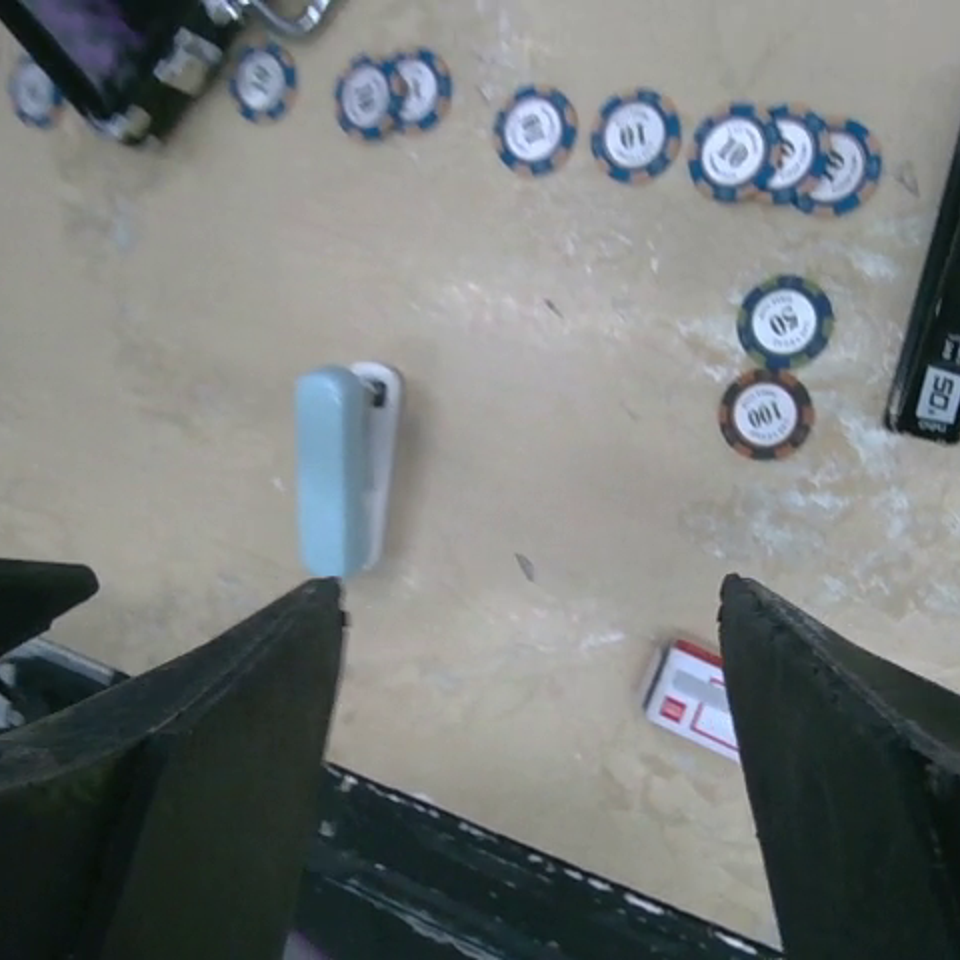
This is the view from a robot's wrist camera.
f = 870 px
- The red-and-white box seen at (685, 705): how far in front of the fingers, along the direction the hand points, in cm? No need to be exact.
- approximately 12 cm
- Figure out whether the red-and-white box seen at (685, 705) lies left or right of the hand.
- right
